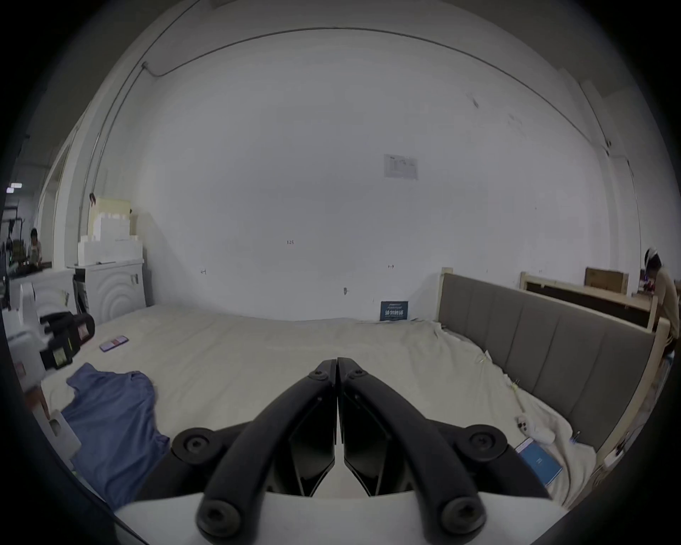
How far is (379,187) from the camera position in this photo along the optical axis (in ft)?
3.752

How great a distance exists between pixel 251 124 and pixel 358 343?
1.536m

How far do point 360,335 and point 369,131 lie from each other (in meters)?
1.232

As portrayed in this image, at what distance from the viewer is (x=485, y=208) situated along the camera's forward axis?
1.156 meters

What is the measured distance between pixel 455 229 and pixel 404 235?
0.377 m

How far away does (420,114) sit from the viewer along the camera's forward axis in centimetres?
107.8

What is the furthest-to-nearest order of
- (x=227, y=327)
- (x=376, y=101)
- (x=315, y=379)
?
(x=376, y=101)
(x=227, y=327)
(x=315, y=379)

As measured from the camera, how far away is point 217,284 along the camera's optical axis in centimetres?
119.7

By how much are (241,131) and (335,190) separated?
32.85 inches

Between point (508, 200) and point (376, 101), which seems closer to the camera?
point (376, 101)

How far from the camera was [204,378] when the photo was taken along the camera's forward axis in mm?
494

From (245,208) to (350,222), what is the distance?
0.675 metres

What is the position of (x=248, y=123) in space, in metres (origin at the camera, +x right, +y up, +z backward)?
(-0.651, 1.057, -1.068)

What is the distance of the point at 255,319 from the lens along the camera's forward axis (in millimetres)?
1123

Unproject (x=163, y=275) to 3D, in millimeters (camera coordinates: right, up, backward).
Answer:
(-1402, -22, -1189)

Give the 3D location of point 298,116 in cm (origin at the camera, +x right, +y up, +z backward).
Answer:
(-28.7, 105.2, -107.4)

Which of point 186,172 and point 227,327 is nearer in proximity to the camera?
point 227,327

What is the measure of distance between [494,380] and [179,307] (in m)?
1.788

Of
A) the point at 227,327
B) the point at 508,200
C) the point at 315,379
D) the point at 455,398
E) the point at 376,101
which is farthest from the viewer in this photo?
the point at 508,200

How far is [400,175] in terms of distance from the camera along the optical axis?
1.135 m

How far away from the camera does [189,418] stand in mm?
322

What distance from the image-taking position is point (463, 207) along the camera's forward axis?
1.157 meters

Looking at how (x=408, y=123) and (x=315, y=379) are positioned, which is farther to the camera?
(x=408, y=123)
